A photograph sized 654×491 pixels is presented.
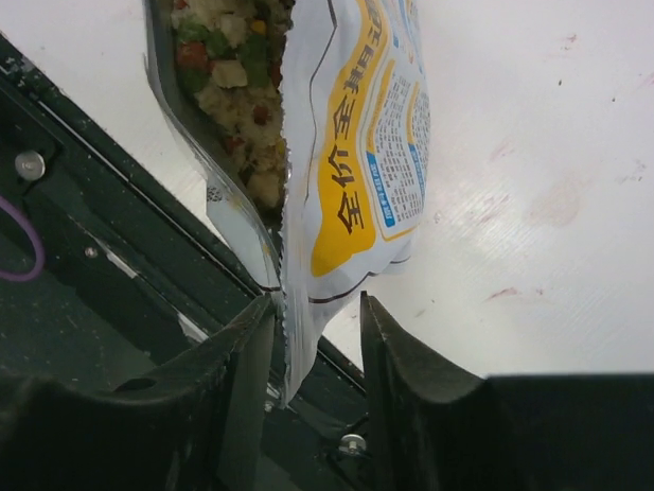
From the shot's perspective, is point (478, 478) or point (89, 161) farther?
point (89, 161)

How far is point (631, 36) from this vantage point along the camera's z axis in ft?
1.181

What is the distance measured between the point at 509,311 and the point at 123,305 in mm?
392

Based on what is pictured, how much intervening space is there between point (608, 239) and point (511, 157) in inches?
4.82

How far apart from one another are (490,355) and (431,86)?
26.7cm

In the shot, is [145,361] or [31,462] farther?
[145,361]

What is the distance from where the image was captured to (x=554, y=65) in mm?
368

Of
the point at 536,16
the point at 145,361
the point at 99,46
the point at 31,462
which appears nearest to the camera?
the point at 31,462

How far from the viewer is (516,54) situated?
1.212 ft

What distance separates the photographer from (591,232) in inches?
15.24

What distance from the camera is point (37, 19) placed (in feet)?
1.304

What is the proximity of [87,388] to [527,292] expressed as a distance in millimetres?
471

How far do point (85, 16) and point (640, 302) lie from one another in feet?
1.959

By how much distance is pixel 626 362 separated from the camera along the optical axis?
0.403m

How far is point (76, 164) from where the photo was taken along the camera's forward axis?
41.7 cm

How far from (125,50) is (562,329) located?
50.1 cm

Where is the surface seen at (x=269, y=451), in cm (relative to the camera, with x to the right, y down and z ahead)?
(-6.2, 22.2, 44.5)

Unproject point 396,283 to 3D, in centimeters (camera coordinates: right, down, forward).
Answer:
(6.9, 3.8, 40.9)

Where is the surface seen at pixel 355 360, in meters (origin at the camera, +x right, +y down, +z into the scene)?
(0.029, 0.117, 0.425)

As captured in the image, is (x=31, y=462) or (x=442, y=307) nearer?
(x=31, y=462)

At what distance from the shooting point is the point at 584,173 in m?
0.380

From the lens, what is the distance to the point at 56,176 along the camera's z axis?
0.418m

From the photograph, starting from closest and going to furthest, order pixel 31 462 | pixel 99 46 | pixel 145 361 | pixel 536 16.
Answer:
pixel 31 462 < pixel 536 16 < pixel 99 46 < pixel 145 361
